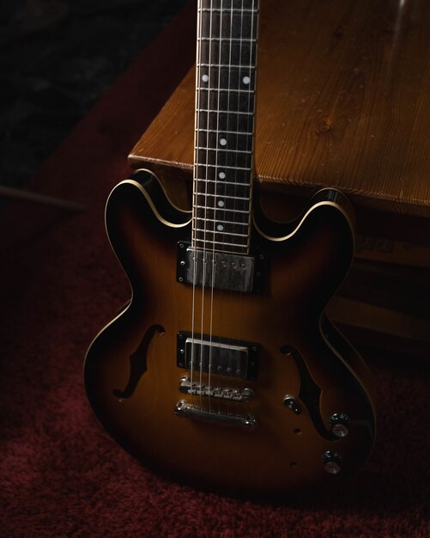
**Distance, pixel (340, 89) to the fret at pixel (226, 9)?**
About 28.5 centimeters

**Taking depth into account, what's the distance between the sunburst guitar body at pixel (247, 346) and pixel (244, 334)?**
About 1.2 centimeters

**What's the depth to the fret at pixel (226, 9)?**
About 89.1 centimeters

